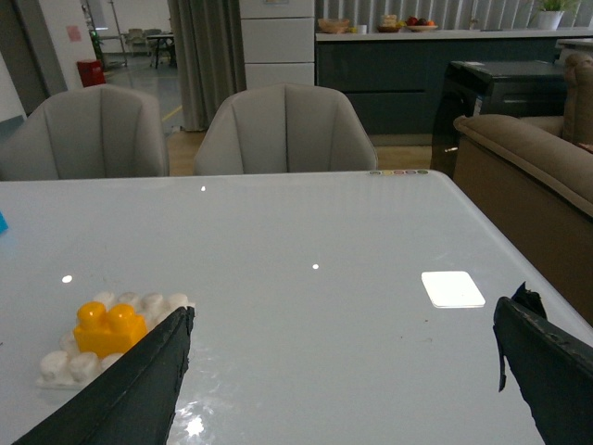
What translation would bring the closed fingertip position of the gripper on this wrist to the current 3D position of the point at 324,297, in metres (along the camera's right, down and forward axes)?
(0.030, 0.073, 0.401)

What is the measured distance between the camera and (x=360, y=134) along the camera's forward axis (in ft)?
3.044

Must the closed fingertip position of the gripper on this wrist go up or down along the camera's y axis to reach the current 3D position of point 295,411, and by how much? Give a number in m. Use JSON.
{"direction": "down", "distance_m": 0.157}

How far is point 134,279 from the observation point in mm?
543

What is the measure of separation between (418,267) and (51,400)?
48.4cm

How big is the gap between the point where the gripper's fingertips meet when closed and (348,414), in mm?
303

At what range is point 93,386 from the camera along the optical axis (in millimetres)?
70

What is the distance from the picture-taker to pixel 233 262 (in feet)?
1.887

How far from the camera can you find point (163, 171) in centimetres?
95.3

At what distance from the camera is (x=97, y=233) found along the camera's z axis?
66.4cm

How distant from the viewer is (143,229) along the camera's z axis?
26.41 inches

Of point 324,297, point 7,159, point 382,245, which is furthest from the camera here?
point 7,159

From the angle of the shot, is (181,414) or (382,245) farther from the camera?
(382,245)

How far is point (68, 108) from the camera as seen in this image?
102.2 cm

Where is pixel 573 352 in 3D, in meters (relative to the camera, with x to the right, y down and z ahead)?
(0.056, 0.026, 0.075)

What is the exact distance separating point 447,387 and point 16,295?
1.891ft

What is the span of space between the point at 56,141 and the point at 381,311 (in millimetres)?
1033

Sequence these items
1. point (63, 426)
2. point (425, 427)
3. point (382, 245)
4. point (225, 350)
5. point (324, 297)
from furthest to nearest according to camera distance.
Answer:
point (382, 245) → point (324, 297) → point (225, 350) → point (425, 427) → point (63, 426)

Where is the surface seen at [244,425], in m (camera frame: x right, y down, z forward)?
(-0.050, 0.188, 0.346)

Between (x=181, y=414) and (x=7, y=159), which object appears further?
(x=7, y=159)

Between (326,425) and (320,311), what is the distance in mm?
153

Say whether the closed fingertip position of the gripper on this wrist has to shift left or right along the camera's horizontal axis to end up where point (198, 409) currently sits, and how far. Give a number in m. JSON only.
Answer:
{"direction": "left", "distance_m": 0.104}

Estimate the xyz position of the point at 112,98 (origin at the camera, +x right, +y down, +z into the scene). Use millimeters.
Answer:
(-510, -355, 1014)

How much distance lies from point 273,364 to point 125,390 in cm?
35.7

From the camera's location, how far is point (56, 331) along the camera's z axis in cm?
45.3

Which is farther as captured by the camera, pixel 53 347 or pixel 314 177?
pixel 314 177

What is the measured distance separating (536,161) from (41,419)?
4.240ft
